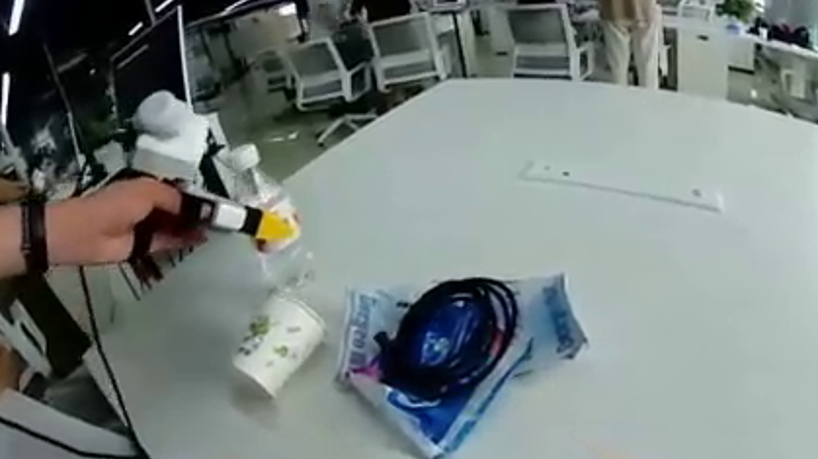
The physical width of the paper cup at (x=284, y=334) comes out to 2.2 inches.
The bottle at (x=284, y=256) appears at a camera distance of 17.3 inches.
